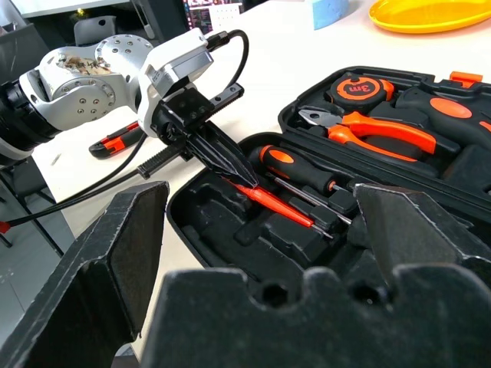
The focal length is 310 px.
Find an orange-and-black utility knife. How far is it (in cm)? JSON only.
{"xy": [116, 142], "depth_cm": 41.1}
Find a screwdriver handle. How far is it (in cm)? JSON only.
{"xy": [281, 161], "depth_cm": 27.3}
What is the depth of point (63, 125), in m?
0.277
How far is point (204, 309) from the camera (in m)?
0.047
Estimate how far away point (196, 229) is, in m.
0.264
